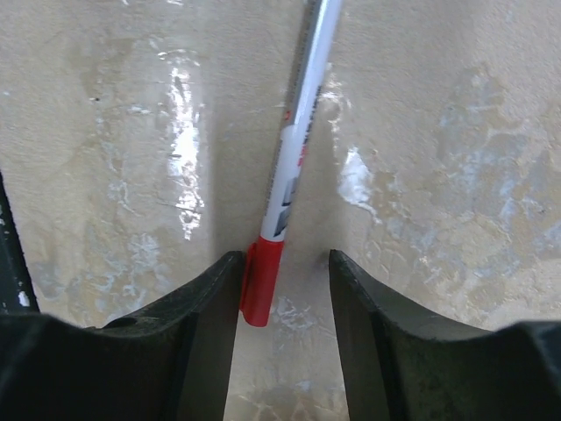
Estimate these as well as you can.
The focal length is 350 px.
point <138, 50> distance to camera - 4.7 inches
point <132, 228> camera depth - 5.6 inches
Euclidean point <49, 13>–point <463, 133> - 6.1 inches
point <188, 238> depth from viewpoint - 5.8 inches
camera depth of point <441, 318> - 2.9 inches
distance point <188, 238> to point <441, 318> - 4.1 inches
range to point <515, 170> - 5.7 inches
